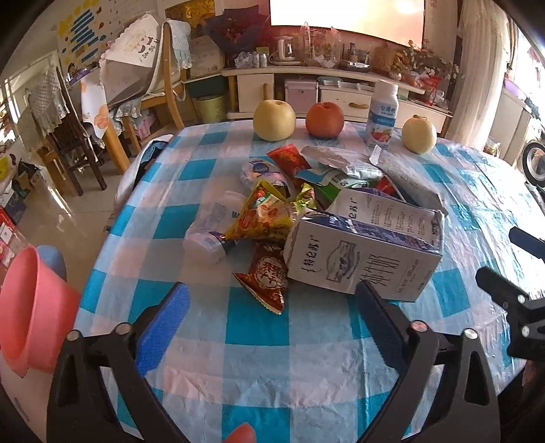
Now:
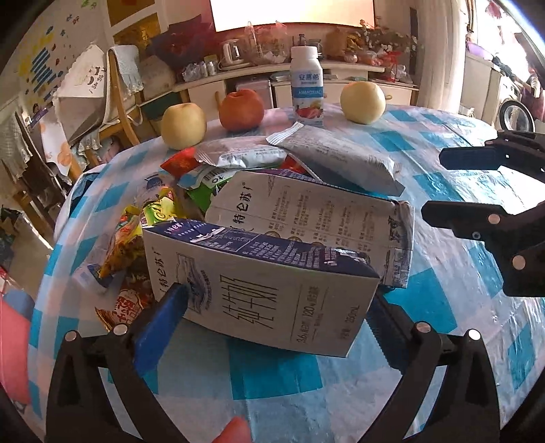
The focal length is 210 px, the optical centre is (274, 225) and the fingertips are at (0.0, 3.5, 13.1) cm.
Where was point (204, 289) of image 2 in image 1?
[352, 264]
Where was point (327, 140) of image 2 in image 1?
[404, 168]
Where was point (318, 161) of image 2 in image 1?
[401, 185]
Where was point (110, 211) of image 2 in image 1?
[200, 183]
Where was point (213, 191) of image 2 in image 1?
[341, 191]
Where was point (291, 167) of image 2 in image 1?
[386, 185]
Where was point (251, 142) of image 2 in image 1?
[357, 158]
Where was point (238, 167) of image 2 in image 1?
[356, 177]
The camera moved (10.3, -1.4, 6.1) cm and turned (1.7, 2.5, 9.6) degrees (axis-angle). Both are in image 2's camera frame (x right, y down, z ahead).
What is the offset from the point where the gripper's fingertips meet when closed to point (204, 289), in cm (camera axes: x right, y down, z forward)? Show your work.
Same point in image 1: (352, 264)
Lens distortion: too large to triangulate
Depth by eye ≈ 9.8 cm
Right of the camera ≈ -3.5 cm
Down from the camera ≈ 3.2 cm
From the fingertips = (right, down, depth) − fingertips = (-3.5, 3.2, 9.8) − (0.0, 3.5, 13.1) = (-3.5, -0.3, -3.3) cm
Would the fingertips close on that exact spot? maybe
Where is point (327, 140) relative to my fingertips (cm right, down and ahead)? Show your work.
Same point in image 1: (404, 168)
Lens distortion: too large to triangulate
Depth by eye ≈ 19.6 cm
Right of the camera ≈ 5.5 cm
Down from the camera ≈ -8.6 cm
From the fingertips = (right, down, depth) − fingertips = (5.5, -8.6, 19.6) − (0.0, 3.5, 13.1) = (5.5, -12.1, 6.5) cm
Would the fingertips close on that exact spot? no
